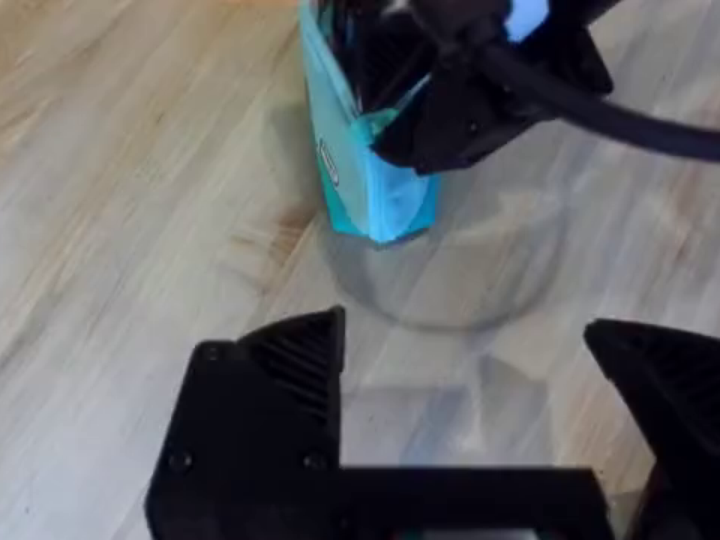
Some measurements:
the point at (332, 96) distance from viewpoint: 33.8 cm
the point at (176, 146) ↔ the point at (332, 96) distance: 15.0 cm
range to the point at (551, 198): 41.8 cm
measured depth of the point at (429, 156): 26.5 cm
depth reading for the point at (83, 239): 39.9 cm
